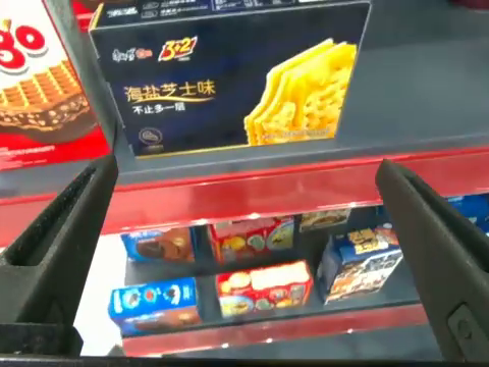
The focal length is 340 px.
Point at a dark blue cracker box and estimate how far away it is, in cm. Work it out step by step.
Pixel: (198, 56)
Edges: (104, 77), (348, 77)
Size in the image = 348 - 104 = 244 px
Physical size ≈ 14.6 cm
Distance from the camera = focal length × physical size / size in the image = 340 × 14.6 / 244 = 20.3 cm
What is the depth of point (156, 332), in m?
0.51
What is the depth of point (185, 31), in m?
0.17
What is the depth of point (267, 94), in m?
0.21
